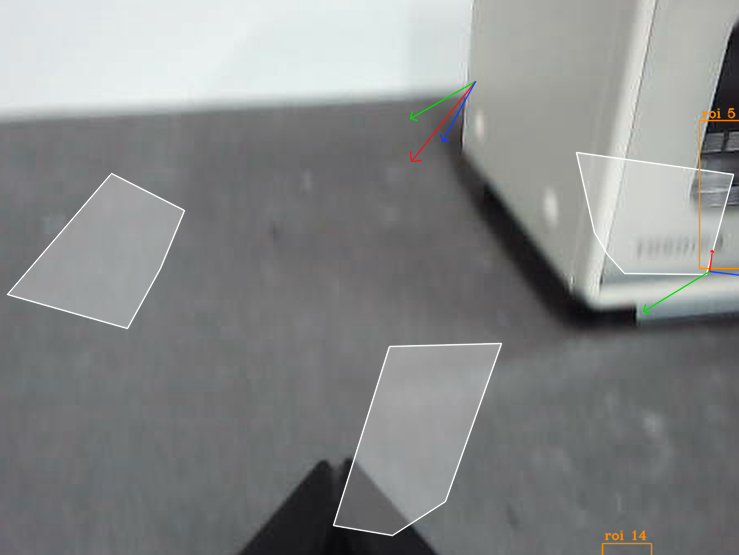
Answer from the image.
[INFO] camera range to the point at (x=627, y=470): 29.6 centimetres
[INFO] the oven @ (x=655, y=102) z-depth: 30.1 centimetres
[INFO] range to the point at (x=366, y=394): 33.4 centimetres
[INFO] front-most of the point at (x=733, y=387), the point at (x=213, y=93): the point at (x=733, y=387)
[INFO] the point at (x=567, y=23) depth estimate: 33.8 centimetres
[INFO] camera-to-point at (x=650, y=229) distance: 33.5 centimetres
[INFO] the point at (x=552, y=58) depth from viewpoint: 35.6 centimetres
